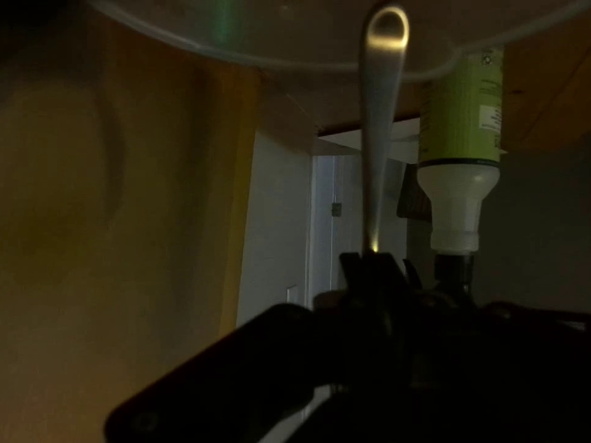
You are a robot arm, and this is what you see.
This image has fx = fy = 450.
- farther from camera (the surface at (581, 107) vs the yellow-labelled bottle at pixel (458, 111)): surface at (581, 107)
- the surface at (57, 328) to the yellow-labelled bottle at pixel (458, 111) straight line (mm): 327
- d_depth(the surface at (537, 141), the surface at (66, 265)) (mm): 489
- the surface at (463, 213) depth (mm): 384
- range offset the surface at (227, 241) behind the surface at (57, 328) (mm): 189
